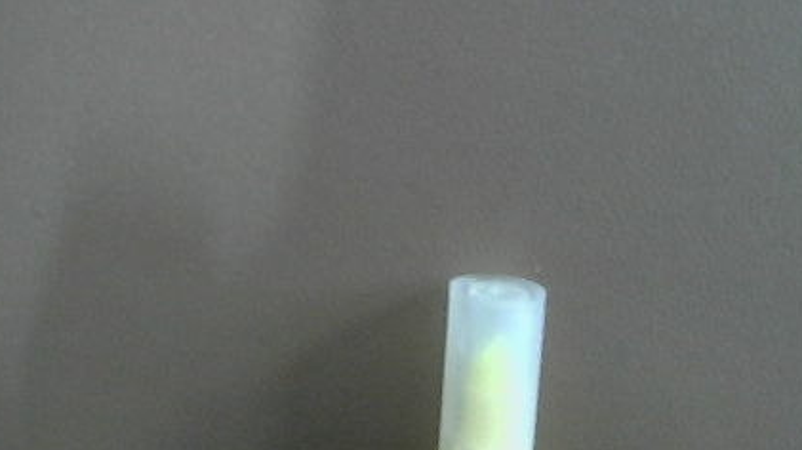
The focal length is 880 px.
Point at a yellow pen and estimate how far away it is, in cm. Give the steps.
Pixel: (494, 317)
Endpoints: (441, 424), (534, 430)
Size in pixels = √((534 - 441)² + (430 - 424)²) = 93 px
Real size ≈ 1.5 cm
Distance = focal length · real size / size in pixels = 880 · 1.5 / 93 = 14.2 cm
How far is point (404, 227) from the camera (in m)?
0.150
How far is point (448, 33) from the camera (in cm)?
14.7
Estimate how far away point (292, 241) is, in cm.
15.0
